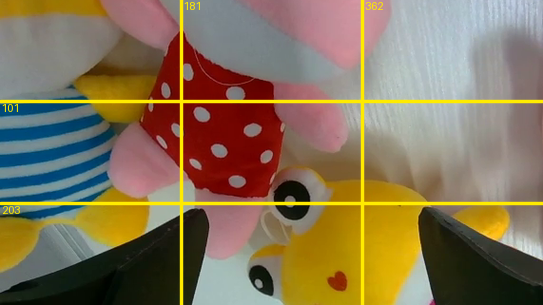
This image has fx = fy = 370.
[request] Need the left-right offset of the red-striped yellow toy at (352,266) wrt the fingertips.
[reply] 2.2 cm to the right
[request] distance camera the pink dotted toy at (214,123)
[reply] Approximately 17.4 cm
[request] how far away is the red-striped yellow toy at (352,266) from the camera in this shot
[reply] Approximately 20.2 cm
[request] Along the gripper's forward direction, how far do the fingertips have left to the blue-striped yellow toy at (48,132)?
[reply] Approximately 4.9 cm
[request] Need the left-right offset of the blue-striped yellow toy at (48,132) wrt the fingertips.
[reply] 13.1 cm to the left
